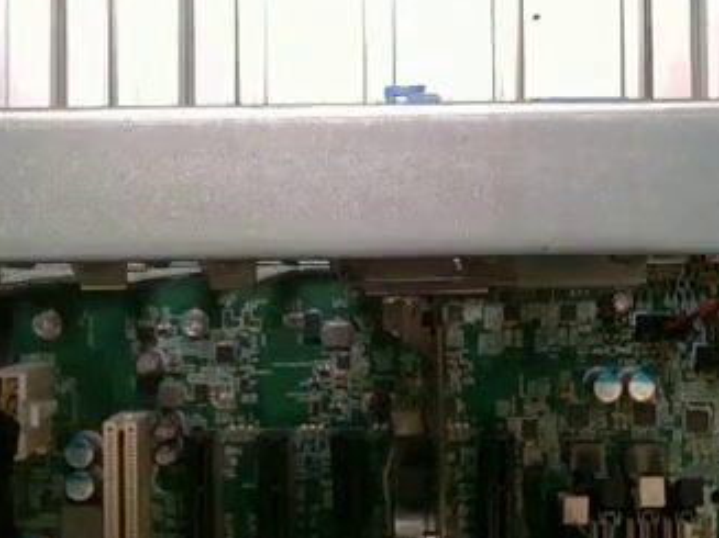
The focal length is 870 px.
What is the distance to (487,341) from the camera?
24.4 centimetres

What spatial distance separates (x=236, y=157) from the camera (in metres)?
0.091

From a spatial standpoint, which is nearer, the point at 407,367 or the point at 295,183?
the point at 295,183

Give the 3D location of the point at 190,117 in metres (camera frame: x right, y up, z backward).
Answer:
(-0.018, 0.016, -0.091)

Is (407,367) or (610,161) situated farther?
(407,367)

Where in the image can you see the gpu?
(423,446)

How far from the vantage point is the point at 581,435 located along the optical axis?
0.803 feet

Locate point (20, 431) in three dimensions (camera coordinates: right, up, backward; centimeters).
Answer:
(-8.1, -3.9, -20.6)

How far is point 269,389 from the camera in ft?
0.800

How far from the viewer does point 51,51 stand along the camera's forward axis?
25.9cm

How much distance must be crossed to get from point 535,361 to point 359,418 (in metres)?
0.052

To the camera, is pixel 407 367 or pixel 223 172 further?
pixel 407 367

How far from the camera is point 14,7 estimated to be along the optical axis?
10.18 inches

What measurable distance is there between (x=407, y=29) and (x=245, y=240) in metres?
0.185

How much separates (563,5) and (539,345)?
0.344ft

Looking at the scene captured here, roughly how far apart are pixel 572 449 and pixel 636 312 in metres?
0.042

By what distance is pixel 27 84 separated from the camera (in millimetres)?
258

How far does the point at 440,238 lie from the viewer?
0.303ft
